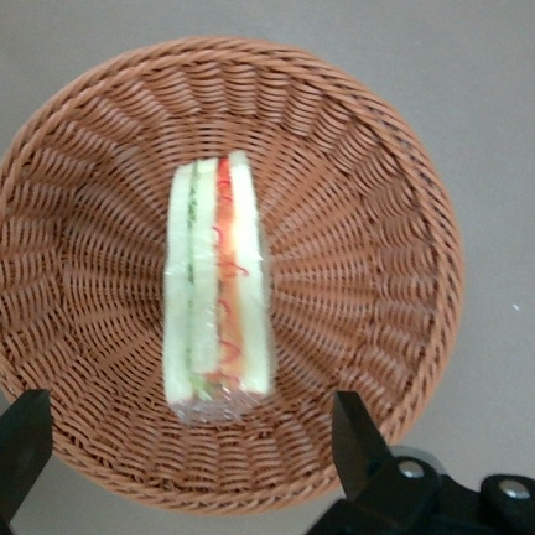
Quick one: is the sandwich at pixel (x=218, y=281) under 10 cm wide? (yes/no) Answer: Yes
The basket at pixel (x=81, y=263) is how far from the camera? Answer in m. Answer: 0.327 m
